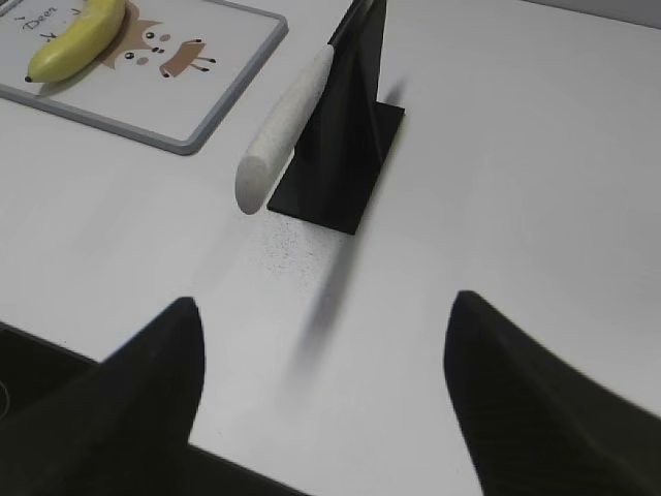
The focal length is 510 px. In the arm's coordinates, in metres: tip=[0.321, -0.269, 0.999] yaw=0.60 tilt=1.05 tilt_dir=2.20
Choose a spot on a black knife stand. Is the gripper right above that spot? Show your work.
Black knife stand: at (324, 188)
Where the gripper would land: (341, 491)
Error right in the picture ≈ -0.005 m
Error up in the picture ≈ 0.205 m
Picture right, in the arm's axes = (cos(yaw), sin(yaw)) = (cos(0.60), sin(0.60)) = (0.825, 0.565)
Picture up, in the arm's axes = (-sin(yaw), cos(yaw)) = (-0.565, 0.825)
Move = error right * picture right + error up * picture up = -0.005 * (0.825, 0.565) + 0.205 * (-0.565, 0.825) = (-0.120, 0.166) m
Goal = tip + move = (0.321, -0.269) + (-0.120, 0.166) = (0.201, -0.103) m
Distance to move = sqrt((-0.120)^2 + 0.166^2) = 0.205 m
Lined up (within 0.02 m)? 0.205 >= 0.02, so no
